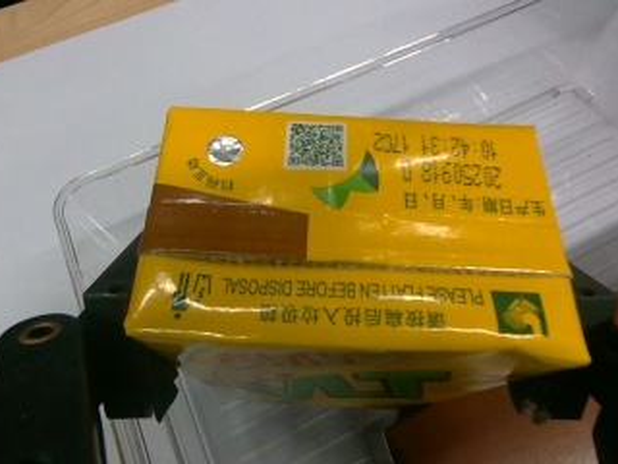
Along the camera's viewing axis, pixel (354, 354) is 6.6 cm out.
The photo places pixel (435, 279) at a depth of 6.7 cm.
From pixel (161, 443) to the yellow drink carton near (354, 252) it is 14.5 cm.
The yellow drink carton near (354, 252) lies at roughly 6.8 cm from the camera.
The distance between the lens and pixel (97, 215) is 21.4 cm.
